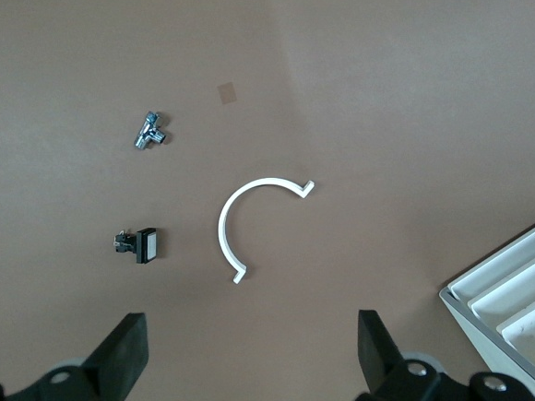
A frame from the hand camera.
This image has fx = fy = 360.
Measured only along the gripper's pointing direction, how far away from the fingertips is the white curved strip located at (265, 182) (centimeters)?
40.3

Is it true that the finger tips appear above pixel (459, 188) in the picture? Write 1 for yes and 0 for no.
0

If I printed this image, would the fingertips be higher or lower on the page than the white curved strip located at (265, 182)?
lower

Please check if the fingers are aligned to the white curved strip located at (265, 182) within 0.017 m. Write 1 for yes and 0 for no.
0

